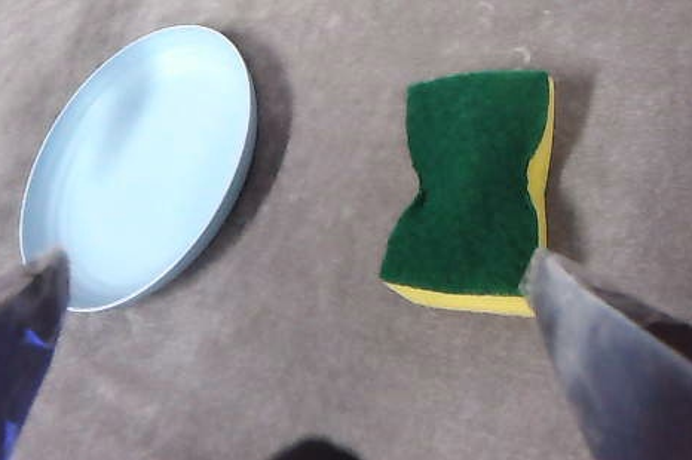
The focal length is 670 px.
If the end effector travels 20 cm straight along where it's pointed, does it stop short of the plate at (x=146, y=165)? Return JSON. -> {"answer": true}
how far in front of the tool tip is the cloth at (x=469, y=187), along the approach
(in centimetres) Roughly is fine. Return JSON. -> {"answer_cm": 14}
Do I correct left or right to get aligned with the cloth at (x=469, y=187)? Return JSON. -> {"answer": "right"}
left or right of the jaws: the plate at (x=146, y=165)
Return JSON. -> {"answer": "left"}
